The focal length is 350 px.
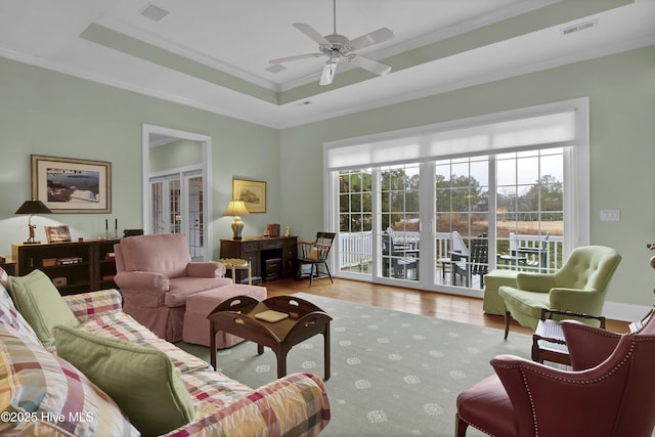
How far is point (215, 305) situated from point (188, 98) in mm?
3737

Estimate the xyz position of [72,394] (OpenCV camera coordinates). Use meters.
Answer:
(-0.54, 0.37, 0.73)

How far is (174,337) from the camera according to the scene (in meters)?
3.15

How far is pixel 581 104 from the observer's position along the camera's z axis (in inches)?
156

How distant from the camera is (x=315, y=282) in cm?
592

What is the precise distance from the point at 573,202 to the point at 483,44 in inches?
82.7

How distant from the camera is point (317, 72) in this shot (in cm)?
508

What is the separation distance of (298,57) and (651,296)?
442 centimetres

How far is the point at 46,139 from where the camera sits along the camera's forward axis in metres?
4.05

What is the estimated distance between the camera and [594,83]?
3.88 metres

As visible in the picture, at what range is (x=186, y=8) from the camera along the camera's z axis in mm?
3502

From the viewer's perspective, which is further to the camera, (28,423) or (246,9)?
(246,9)

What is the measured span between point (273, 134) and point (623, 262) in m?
5.72

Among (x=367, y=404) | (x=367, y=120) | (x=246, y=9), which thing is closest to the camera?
(x=367, y=404)

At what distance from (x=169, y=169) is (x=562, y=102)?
275 inches

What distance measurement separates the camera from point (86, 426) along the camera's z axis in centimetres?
70

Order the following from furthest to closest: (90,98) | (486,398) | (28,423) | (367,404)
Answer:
(90,98) > (367,404) > (486,398) > (28,423)

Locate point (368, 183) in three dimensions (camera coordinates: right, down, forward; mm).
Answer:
(718, -603, 5984)

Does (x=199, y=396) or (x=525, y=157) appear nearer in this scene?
(x=199, y=396)

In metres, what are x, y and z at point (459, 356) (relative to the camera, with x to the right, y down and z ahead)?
(1.08, 1.13, 2.83)

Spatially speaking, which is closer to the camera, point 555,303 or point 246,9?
point 555,303

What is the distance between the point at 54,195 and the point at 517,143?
5.73m

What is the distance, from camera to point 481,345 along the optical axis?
305cm
